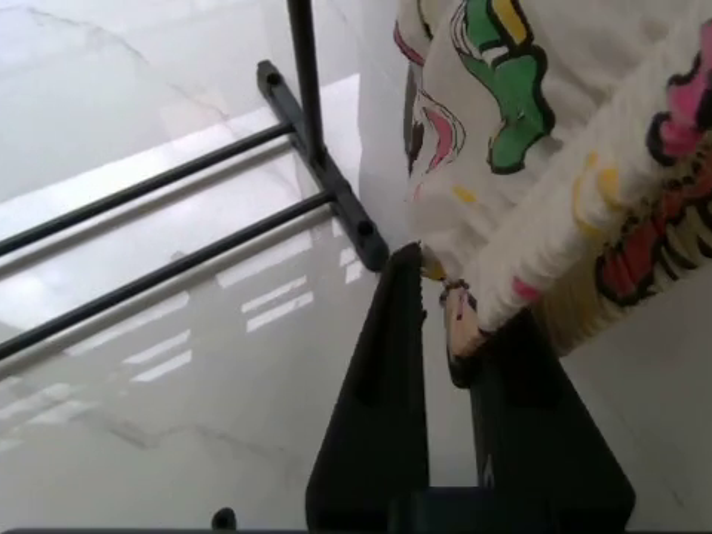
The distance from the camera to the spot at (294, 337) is 0.67 m.
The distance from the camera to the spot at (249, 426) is 0.62 m.
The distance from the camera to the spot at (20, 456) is 0.60 m.
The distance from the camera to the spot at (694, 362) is 0.66 m.
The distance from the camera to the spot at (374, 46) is 0.87 m.
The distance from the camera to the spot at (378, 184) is 0.77 m.
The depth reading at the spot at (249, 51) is 0.86 m.
